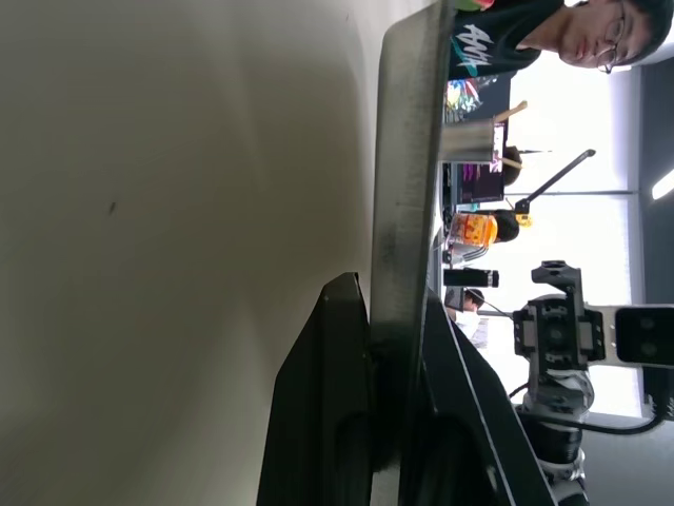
(1) closest to cam between the spot at x=240, y=357 and the person seen at x=548, y=32?
Solution: The spot at x=240, y=357.
(2) What's the depth of the spot at x=215, y=350 in this frame? A rough figure will do.
Solution: 9 centimeters.
(3) For my depth test, please say which of the spot at x=500, y=23 and the spot at x=397, y=44 is the farther object.
Solution: The spot at x=500, y=23.
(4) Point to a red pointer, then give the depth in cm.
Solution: I'd need a view that shows the red pointer, and this one doesn't.
